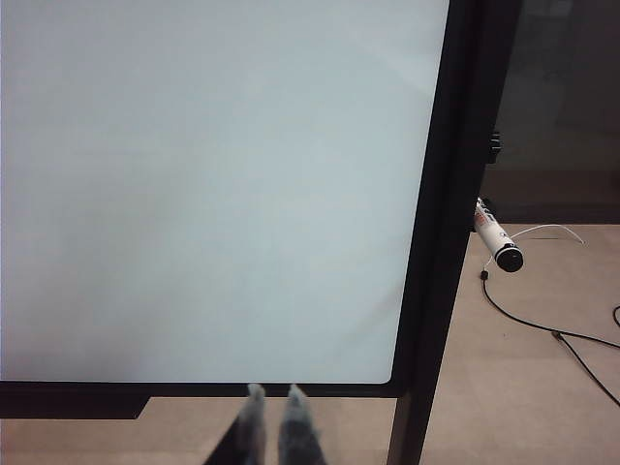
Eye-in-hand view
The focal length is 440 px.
In the real scene, the pen at pixel x=496, y=247 and pixel x=371, y=41 are separated by 0.15 m, point to point.
Between pixel x=371, y=41 and pixel x=237, y=371, the one lying at greater depth is pixel x=237, y=371.
The pen at pixel x=496, y=247 sits 0.28 m from the camera.
The picture puts pixel x=447, y=444 at a depth of 1.13 m.
From the viewpoint of this photo, pixel x=108, y=416 is 0.37 m away.
